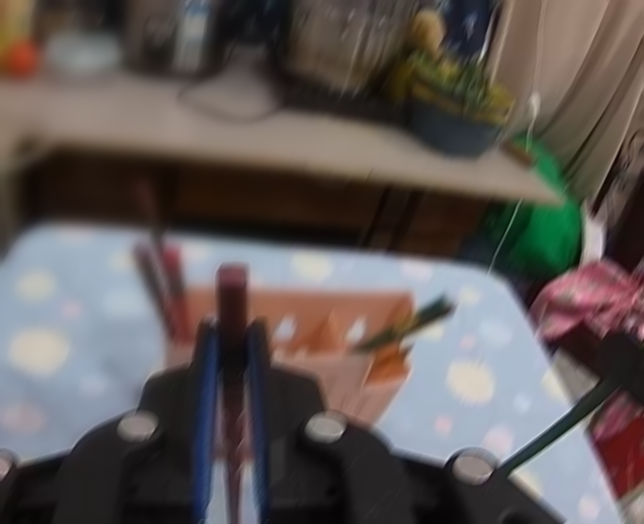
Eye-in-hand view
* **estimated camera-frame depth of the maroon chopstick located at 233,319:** 4.4 inches.
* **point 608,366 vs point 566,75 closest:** Point 608,366.
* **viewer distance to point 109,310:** 18.2 inches.
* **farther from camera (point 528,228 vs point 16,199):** Point 528,228.
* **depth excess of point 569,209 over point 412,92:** 9.3 inches.
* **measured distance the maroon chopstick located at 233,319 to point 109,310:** 15.9 inches.
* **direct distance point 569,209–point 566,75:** 16.3 inches.
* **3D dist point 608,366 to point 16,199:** 35.3 inches.
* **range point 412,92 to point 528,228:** 17.8 inches.
